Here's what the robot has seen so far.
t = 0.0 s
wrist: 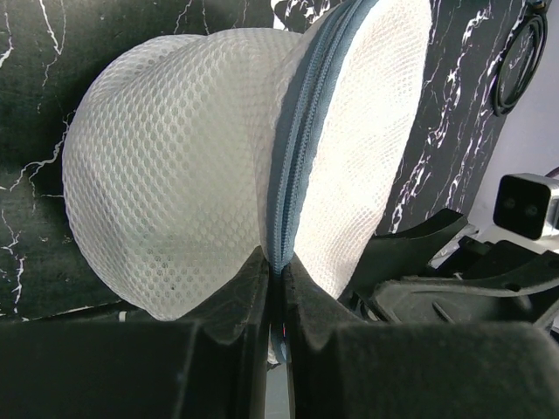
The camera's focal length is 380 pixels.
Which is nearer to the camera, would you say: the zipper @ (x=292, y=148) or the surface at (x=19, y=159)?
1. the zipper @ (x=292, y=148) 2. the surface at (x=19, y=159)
1

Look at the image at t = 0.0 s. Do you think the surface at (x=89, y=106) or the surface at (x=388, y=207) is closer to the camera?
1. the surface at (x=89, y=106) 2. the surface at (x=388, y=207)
1

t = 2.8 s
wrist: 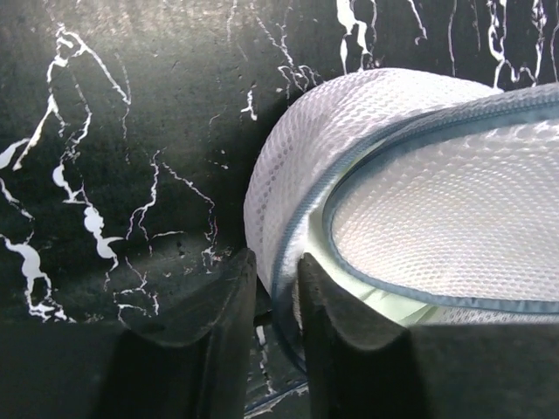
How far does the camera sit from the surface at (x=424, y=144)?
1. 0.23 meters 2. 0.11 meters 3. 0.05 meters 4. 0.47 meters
2

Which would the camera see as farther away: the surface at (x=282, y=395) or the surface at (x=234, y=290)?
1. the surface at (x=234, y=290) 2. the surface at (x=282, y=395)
2

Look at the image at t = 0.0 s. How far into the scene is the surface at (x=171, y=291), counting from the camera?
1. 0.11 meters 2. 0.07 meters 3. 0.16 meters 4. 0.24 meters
3

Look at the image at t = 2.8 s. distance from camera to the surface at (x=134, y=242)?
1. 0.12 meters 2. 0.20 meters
2

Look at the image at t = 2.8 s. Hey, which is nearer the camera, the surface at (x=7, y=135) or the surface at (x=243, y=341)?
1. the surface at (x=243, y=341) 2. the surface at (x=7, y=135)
1

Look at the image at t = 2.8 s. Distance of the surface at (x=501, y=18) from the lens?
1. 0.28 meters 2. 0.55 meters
1

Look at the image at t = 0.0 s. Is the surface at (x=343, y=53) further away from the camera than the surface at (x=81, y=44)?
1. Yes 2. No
2

